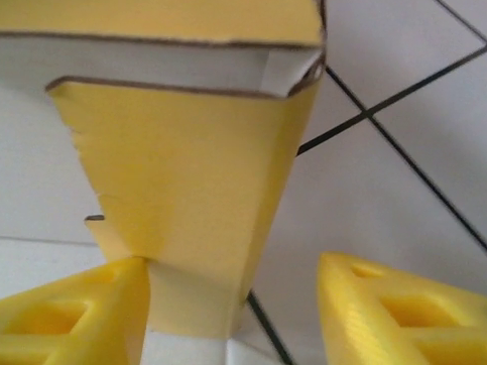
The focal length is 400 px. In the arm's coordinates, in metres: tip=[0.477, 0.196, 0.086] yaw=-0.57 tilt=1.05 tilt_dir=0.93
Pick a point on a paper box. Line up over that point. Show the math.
Paper box: pixel (174, 48)
Going straight down, the gripper lands at: (231, 275)
Gap right in the picture ≈ -0.014 m
Gap up in the picture ≈ 0.014 m
Picture right, in the arm's axes = (cos(yaw), sin(yaw)) = (cos(-0.57), sin(-0.57)) = (0.842, -0.540)
Picture up, in the arm's axes = (-sin(yaw), cos(yaw)) = (0.540, 0.842)
Move = gap right · picture right + gap up · picture up = -0.014 · (0.842, -0.540) + 0.014 · (0.540, 0.842) = (-0.004, 0.019) m
Goal = tip + move = (0.477, 0.196) + (-0.004, 0.019) = (0.473, 0.215) m
Distance to move = √((-0.004)² + 0.019²) = 0.019 m
Lined up before moving (within 0.02 m)? 0.019 < 0.02, so yes
